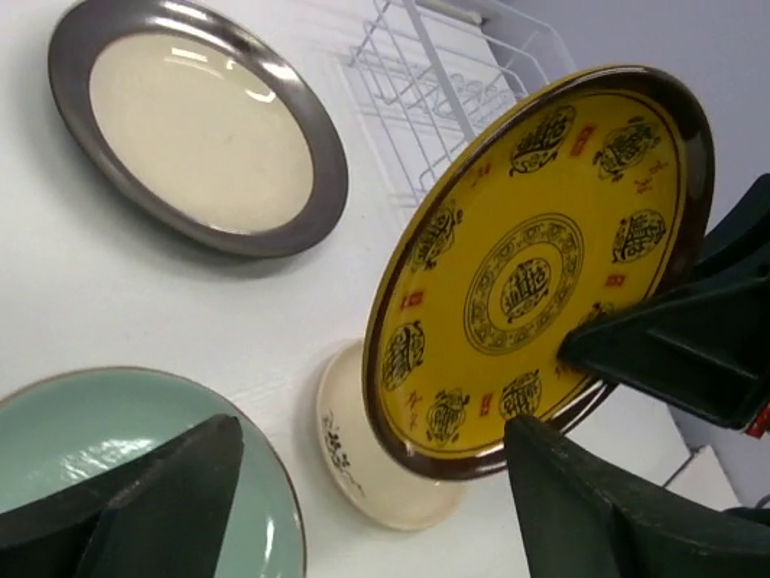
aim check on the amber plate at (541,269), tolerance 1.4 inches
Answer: No
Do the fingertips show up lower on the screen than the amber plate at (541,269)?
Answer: Yes.
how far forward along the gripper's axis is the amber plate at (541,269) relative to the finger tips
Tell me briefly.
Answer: Still 2.7 inches.
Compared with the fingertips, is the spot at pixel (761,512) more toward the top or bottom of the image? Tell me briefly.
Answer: The spot at pixel (761,512) is nearer the bottom of the image than the fingertips.
